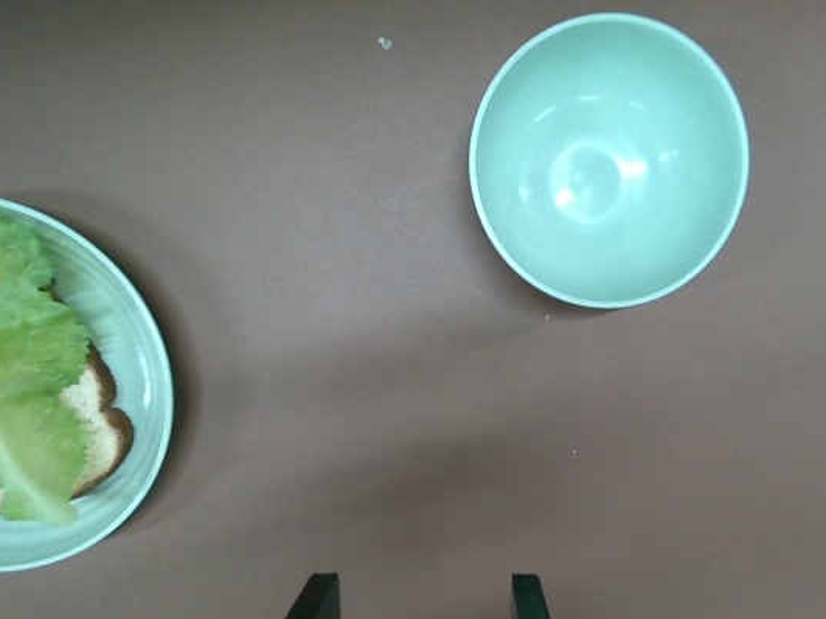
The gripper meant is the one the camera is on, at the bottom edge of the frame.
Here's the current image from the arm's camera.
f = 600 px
how much do we shift the wrist sideways to center the fingers on the green bowl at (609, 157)
Give it in inches. Leave out the unit. Positive means right.
3.6
need to line up on the lettuce leaf, how much each way
Give it in inches. Leave out the unit. Use signs: + is right and down.
(-8.5, -2.2)
Could you estimate how far the green plate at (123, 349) is from the camera in inches? Leave out the unit.
13.0
Homework: in the wrist camera image, how far above or below the gripper axis is the green bowl in inches? Leave out the unit. Use signs: + is down.
-6.6
